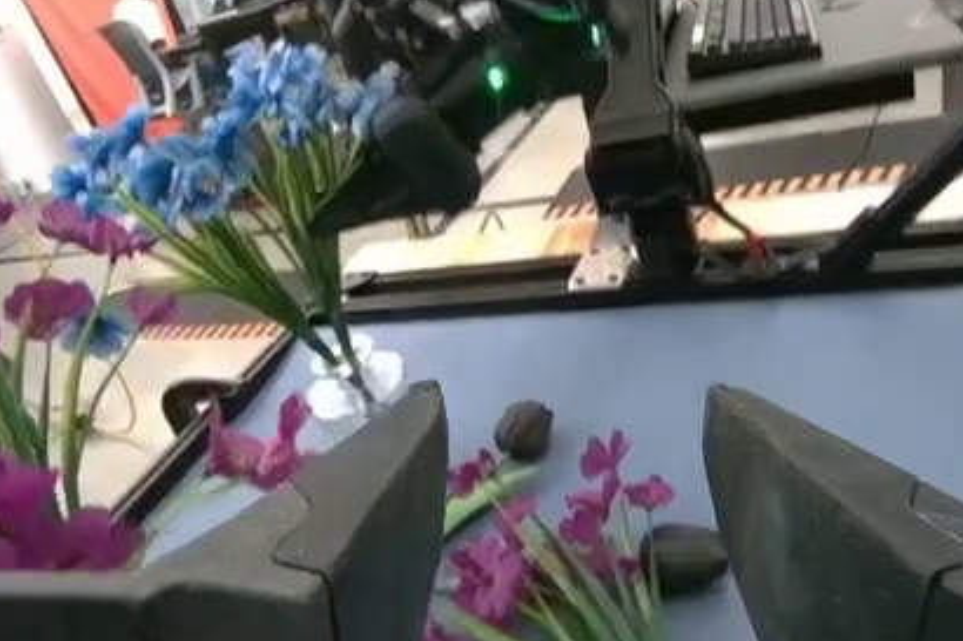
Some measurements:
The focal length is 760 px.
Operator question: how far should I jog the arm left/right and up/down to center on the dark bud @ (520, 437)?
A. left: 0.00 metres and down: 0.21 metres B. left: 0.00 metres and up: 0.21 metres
A
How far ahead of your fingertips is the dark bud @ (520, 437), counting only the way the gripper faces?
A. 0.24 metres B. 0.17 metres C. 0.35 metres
C
